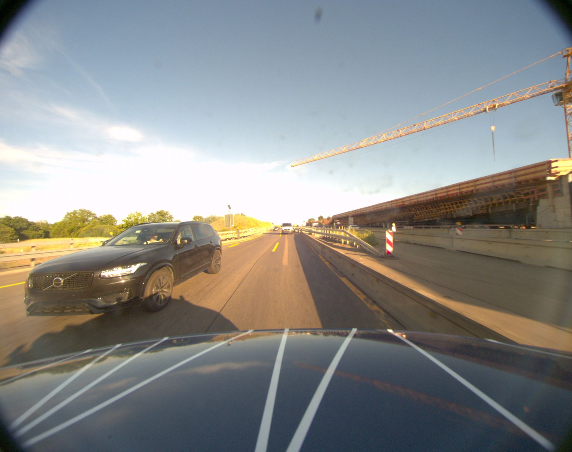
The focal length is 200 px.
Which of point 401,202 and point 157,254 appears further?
point 401,202

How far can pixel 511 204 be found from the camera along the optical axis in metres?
20.7

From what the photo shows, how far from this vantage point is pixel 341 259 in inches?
255

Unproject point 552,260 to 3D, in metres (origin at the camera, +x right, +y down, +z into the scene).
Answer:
(8.11, 0.99, 6.13)

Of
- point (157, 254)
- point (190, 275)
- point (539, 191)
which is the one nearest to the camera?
point (157, 254)

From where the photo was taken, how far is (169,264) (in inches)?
161

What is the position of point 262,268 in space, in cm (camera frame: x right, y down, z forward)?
(-101, 161, 810)

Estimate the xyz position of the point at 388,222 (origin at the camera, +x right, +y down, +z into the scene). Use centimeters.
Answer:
(2218, -122, 4406)

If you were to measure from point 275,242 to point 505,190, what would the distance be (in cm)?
2330

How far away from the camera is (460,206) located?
90.3 feet

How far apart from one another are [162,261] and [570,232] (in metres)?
22.9

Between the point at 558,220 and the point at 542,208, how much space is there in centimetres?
136

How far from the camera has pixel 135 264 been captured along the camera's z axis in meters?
3.65

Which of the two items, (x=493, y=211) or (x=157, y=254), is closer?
(x=157, y=254)

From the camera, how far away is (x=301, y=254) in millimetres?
11418

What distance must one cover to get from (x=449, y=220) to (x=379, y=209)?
15508mm

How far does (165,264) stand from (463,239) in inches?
498

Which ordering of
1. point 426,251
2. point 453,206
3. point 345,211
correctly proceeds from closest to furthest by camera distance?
1. point 426,251
2. point 453,206
3. point 345,211

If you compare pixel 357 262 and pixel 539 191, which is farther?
pixel 539 191

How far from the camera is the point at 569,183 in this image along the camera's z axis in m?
15.2

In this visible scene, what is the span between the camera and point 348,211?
2450 inches

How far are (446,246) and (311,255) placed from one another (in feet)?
24.7

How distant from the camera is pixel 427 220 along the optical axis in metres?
32.6
